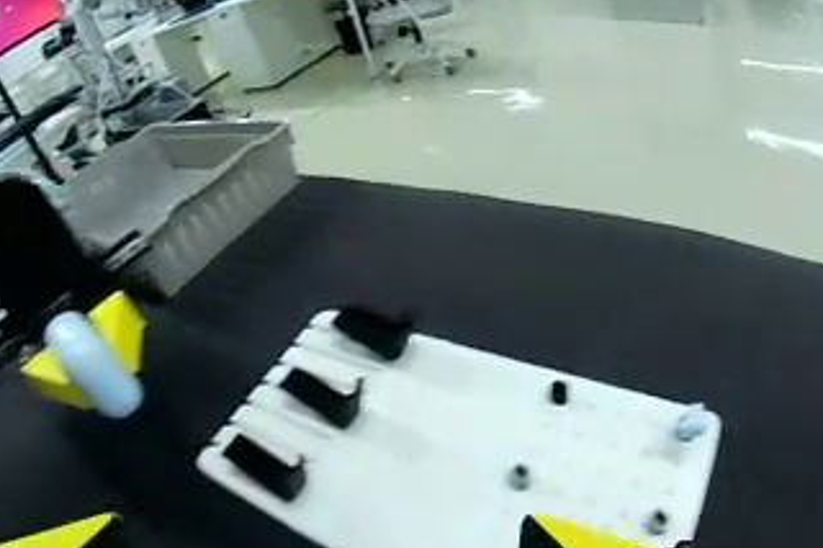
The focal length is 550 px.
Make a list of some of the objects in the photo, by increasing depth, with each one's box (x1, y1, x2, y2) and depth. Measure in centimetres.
light blue plastic part: [46, 311, 144, 419], 21.6 cm
light blue plastic part: [674, 404, 712, 443], 25.1 cm
black plastic clip: [224, 435, 306, 502], 30.6 cm
black plastic clip: [280, 368, 365, 430], 33.4 cm
black plastic clip: [334, 306, 414, 363], 35.7 cm
gray plastic crate: [59, 121, 298, 296], 77.0 cm
white desk: [105, 15, 213, 95], 350.9 cm

